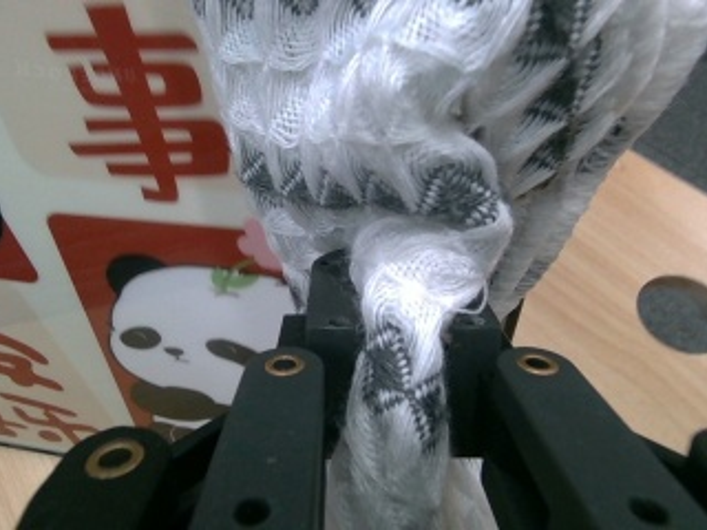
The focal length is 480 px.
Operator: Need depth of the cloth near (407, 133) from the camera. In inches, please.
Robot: 2.7 in.
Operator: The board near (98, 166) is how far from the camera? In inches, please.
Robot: 4.8 in.
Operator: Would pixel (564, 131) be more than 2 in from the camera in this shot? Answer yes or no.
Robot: Yes.
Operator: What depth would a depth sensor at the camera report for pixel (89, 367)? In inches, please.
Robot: 7.6 in.
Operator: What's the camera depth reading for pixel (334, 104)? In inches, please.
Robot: 2.8 in.
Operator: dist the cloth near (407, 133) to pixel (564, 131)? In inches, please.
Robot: 1.0 in.
